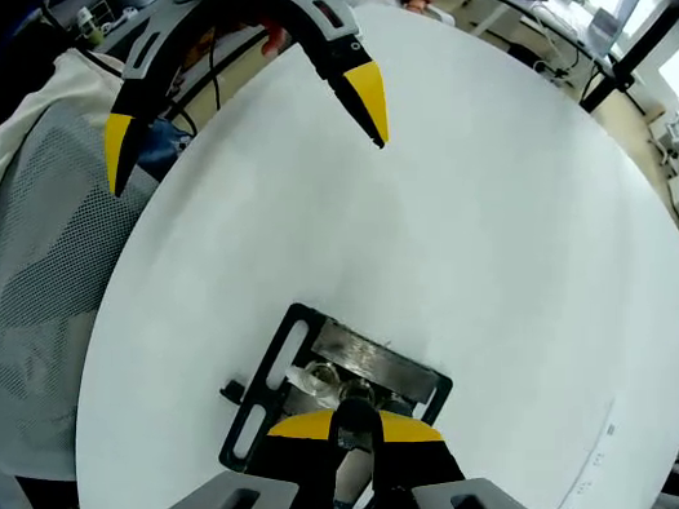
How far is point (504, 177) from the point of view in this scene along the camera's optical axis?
9.12 inches

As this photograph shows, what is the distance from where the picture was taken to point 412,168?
230 mm

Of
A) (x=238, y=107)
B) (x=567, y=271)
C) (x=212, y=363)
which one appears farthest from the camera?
(x=238, y=107)

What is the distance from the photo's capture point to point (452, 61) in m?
0.282

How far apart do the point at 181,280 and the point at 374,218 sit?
171 mm

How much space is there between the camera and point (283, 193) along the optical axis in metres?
0.223

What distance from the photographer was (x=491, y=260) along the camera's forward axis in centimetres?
20.9

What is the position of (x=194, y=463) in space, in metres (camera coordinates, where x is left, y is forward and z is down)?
(0.132, 0.162, 0.179)

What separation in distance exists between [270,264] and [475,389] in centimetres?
19.4

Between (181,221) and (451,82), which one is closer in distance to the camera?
(181,221)

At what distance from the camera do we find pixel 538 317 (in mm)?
196

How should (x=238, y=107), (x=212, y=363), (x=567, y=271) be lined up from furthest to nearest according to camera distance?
1. (x=238, y=107)
2. (x=567, y=271)
3. (x=212, y=363)

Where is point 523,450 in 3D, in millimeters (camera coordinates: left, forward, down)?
(-175, 163, 180)

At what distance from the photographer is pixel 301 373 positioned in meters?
0.148

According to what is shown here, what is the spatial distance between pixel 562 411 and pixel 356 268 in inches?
10.14

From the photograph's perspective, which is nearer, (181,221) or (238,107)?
(181,221)

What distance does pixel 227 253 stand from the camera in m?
0.209

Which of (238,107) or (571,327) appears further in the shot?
(238,107)

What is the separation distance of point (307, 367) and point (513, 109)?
0.368m

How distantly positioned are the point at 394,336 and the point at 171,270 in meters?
0.195

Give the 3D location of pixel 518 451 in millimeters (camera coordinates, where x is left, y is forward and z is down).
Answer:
(-168, 163, 180)

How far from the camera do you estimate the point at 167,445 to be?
16.5 centimetres

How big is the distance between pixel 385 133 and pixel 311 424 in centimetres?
14.3
